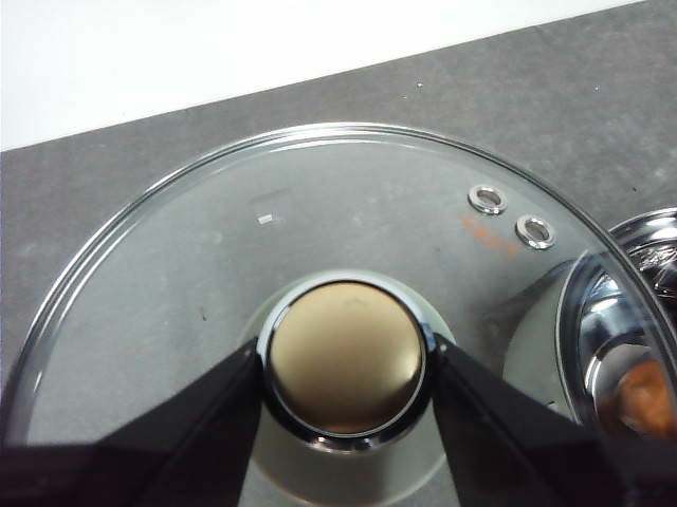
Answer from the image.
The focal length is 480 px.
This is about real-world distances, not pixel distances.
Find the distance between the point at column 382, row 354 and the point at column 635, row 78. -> 66.2 cm
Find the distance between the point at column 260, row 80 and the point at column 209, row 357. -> 36.1 cm
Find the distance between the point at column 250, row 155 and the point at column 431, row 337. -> 11.6 cm
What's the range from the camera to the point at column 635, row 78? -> 61.0 cm
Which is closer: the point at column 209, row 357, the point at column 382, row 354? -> The point at column 382, row 354
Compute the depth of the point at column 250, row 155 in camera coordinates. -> 19.4 cm
